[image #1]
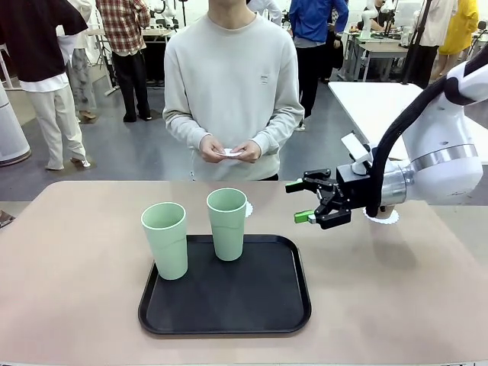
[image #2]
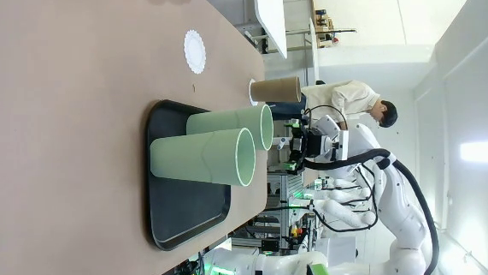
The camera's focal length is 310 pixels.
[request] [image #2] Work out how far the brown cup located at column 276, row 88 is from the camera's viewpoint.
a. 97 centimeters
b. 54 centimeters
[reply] a.
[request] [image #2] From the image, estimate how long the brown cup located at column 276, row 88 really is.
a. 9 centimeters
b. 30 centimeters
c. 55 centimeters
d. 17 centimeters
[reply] d.
